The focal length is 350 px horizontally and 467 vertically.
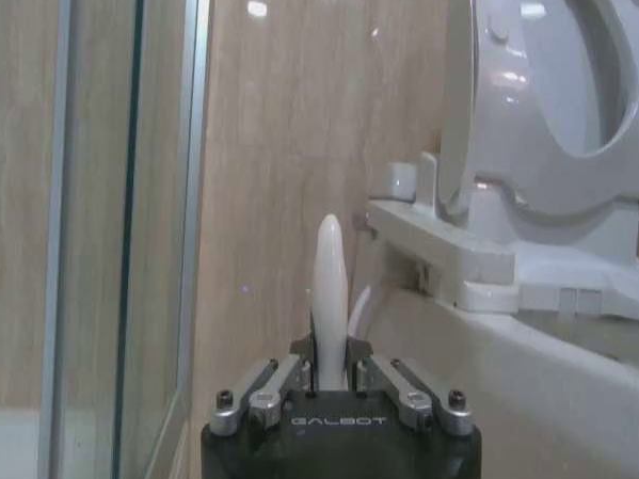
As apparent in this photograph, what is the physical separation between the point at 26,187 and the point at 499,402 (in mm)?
870

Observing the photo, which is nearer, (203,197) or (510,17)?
(510,17)

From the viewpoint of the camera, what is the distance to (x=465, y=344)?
42.1 centimetres

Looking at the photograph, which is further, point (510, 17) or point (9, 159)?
point (9, 159)

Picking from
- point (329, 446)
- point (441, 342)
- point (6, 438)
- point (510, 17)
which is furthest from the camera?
point (6, 438)

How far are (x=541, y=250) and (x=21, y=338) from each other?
97.8 centimetres

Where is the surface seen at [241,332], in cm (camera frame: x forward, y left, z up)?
(77.1, 17.5, -15.6)

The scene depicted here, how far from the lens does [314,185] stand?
816 millimetres

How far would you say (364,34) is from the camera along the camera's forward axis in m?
0.84

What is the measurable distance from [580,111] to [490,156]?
238 mm

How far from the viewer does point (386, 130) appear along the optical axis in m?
0.85

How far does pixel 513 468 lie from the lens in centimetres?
34.4

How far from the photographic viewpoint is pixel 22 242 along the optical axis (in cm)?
68.3

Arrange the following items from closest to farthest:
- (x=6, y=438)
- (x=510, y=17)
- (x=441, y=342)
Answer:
(x=441, y=342)
(x=510, y=17)
(x=6, y=438)

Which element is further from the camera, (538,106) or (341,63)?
(341,63)

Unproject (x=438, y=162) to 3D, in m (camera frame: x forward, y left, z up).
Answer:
(0.556, -0.192, 0.093)

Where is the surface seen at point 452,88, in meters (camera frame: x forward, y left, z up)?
(0.534, -0.206, 0.176)

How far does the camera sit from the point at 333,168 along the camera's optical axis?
825 millimetres

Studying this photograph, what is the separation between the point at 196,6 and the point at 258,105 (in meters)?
0.20

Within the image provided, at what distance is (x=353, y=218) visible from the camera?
83.3 cm

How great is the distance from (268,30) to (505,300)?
651mm

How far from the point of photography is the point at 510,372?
0.36 m

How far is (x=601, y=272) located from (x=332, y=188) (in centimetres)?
51.8
